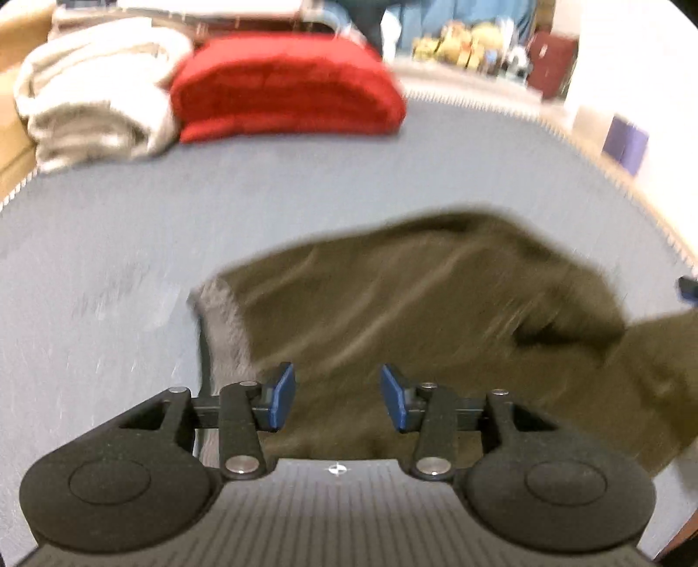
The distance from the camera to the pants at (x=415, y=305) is 31.6 cm.
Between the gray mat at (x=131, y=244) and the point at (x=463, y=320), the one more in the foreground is the point at (x=463, y=320).
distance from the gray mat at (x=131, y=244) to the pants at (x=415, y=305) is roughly 44.9 cm
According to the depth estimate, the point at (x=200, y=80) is 57.8 cm from the camera.
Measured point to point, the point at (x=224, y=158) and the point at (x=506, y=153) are 77.5 cm apart.
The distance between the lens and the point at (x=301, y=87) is 63.2 cm.
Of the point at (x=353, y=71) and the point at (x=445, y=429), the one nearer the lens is the point at (x=445, y=429).
